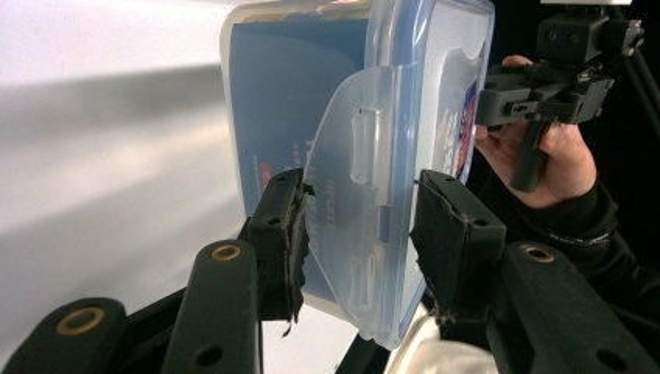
Of the spot at pixel column 137, row 55 and the spot at pixel column 243, row 287, which has the smaller depth?
The spot at pixel column 243, row 287.

how far is the spot at pixel column 243, row 287 from the spot at pixel column 643, row 88 in real life
Give it in inches. Round it.
Approx. 47in.

Find the depth of the spot at pixel column 277, row 271. Give it in inches. Round it.
Approx. 3in.

Tell which is farther away: the spot at pixel column 643, row 88 or the spot at pixel column 386, row 309.
The spot at pixel column 643, row 88.

Let me know the depth of the spot at pixel column 355, row 312. Give it in inches. Round it.
Approx. 5in.

